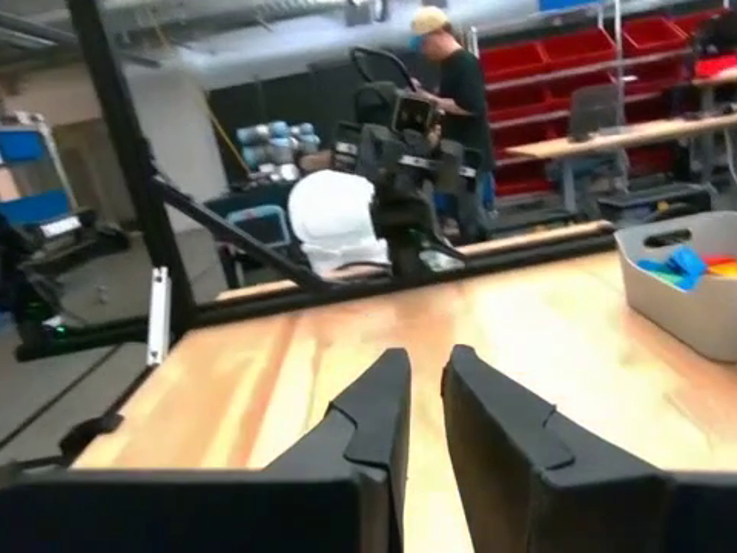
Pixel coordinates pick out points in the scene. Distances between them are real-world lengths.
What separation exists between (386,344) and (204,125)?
15.498 feet

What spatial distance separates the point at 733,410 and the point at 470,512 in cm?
38.2

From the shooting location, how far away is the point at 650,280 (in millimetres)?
498

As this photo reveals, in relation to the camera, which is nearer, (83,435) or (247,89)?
(83,435)

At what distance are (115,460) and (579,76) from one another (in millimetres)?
4537

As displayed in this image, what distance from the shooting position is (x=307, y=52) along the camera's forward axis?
185.50 inches

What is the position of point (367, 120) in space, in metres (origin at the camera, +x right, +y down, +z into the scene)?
(0.000, -0.199, 0.639)

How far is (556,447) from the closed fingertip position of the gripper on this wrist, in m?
0.05

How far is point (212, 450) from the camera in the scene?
45.4 cm

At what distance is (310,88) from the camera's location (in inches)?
176.10

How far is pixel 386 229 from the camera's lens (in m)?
0.76

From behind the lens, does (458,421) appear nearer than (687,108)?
Yes

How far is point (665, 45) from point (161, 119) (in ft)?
14.78

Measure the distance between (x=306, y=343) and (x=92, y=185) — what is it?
15.557 ft

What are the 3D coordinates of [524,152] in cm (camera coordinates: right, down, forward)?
(104.6, -82.7, 330.6)

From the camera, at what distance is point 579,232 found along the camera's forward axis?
82.0cm

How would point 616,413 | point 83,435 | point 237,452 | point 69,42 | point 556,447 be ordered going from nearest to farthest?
1. point 556,447
2. point 616,413
3. point 237,452
4. point 83,435
5. point 69,42

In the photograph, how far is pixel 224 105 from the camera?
14.946 ft

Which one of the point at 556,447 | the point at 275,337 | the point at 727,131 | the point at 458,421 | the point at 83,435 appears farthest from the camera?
the point at 727,131

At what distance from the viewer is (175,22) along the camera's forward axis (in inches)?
183.80

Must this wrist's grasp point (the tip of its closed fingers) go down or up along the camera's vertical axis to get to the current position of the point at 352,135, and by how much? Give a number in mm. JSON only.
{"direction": "up", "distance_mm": 180}

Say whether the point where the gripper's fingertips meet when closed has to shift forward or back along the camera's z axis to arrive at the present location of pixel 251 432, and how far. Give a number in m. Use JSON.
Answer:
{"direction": "forward", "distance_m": 0.364}

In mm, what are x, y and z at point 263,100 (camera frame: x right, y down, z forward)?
(-946, -1586, 4522)

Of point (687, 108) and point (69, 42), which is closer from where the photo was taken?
point (687, 108)

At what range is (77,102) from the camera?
453.6cm

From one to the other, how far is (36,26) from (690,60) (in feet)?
17.20

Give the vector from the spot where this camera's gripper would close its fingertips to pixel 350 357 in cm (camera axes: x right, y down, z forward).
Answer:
(-3.4, 7.5, 47.6)
